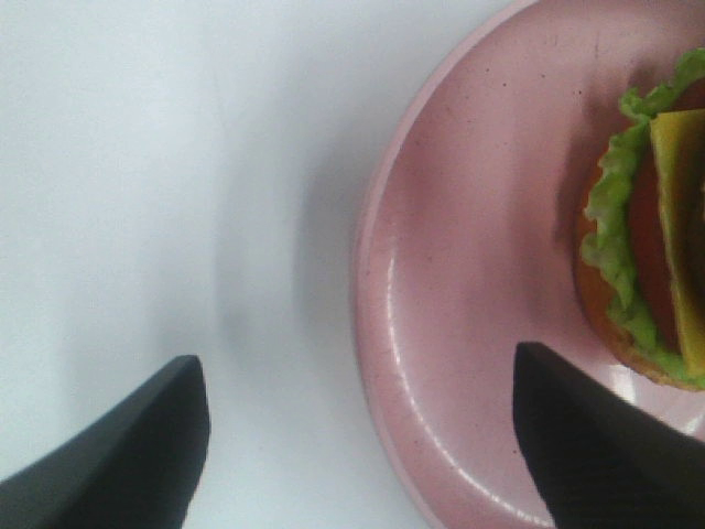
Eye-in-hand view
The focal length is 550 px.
<question>Determine whether the burger @ (650, 254) or the round pink plate @ (474, 277) is closer to the camera.</question>
<answer>The burger.</answer>
<question>need distance pixel (235, 218) to the burger @ (650, 254)</question>
<answer>Approx. 12.7 cm.</answer>
<question>Give me the range from the camera to pixel (231, 475).</question>
<answer>Approx. 17.7 cm.</answer>
<question>Distance of pixel (76, 166) from the lens?</question>
<answer>Approx. 16.0 cm.</answer>
<question>What is the depth value of pixel (95, 308)?</question>
<answer>Approx. 16.3 cm.</answer>
